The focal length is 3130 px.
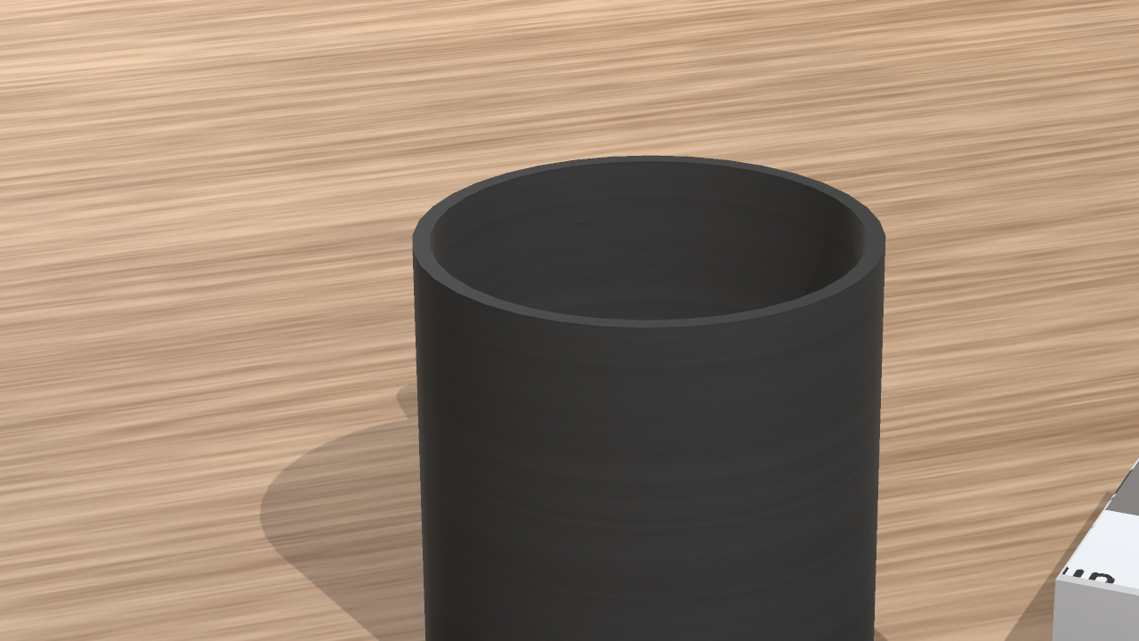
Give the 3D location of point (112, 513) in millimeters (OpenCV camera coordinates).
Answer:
(-88, 37, 606)

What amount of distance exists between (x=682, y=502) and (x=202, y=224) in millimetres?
276

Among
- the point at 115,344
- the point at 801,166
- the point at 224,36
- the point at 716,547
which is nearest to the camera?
the point at 716,547

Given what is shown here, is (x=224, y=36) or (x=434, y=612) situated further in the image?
(x=224, y=36)

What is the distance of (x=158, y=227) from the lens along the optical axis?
0.748m

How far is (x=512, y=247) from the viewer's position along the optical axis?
0.555 metres

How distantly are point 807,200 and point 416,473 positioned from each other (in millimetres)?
115

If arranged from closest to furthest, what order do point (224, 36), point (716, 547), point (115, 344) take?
point (716, 547)
point (115, 344)
point (224, 36)

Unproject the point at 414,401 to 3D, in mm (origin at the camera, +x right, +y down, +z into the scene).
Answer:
(-32, 17, 653)

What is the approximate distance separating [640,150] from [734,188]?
0.785 feet

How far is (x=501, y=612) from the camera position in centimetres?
51.7

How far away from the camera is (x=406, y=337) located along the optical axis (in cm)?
68.4

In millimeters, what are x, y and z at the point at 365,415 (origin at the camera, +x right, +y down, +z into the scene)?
(-42, 20, 647)

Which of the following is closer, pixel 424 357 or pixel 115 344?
pixel 424 357

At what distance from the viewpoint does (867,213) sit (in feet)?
1.748

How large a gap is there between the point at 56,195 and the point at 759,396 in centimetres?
31.7

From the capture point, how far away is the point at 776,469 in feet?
1.651

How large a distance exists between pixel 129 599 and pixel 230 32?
344 mm

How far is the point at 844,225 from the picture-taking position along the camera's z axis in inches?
21.17

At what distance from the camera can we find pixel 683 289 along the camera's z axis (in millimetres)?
567

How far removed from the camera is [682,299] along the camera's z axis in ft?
1.863

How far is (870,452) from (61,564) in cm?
16.0
